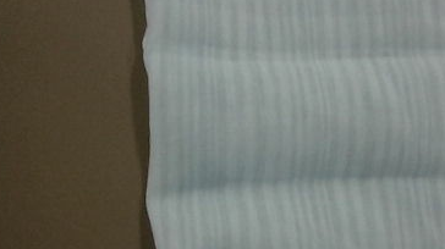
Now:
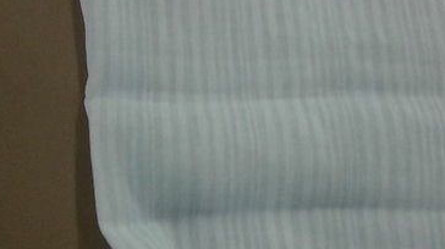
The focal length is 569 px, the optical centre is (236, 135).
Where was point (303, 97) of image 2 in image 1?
[374, 56]
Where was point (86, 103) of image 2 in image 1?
[145, 58]
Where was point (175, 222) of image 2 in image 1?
[239, 191]
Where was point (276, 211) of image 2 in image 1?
[346, 180]
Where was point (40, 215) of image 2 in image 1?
[98, 180]
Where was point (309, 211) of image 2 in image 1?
[381, 180]
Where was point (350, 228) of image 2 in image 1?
[424, 198]
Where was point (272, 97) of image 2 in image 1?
[340, 56]
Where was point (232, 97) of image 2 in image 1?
[298, 56]
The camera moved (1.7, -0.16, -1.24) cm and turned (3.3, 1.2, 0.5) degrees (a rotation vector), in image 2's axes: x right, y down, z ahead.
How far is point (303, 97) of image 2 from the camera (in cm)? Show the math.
Match in image 1: (374, 56)
Lens distortion: small
With the camera's turn undone = (374, 56) rotated by (-3.3, -1.2, -0.5) degrees = (360, 88)
Disparity in x = 360 − 303 = 57 px
Pixels from centre = 360 − 236 = 124 px
Depth = (focal length × move right − pixels from centre × move ahead) / disparity = (569 × 1.7 − 124 × (-1.24)) / 57 = (967.3 − (-153.76)) / 57 = 1121.06 / 57 = 19.7 cm
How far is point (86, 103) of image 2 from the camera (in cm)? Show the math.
Match in image 1: (145, 58)
Lens distortion: small
With the camera's turn undone = (145, 58) rotated by (-3.3, -1.2, -0.5) degrees = (133, 92)
Disparity in x = 133 − 86 = 47 px
Pixels from centre = 133 − 236 = -103 px
Depth = (focal length × move right − pixels from centre × move ahead) / disparity = (569 × 1.7 − (-103) × (-1.24)) / 47 = (967.3 − 127.72) / 47 = 839.58 / 47 = 17.9 cm
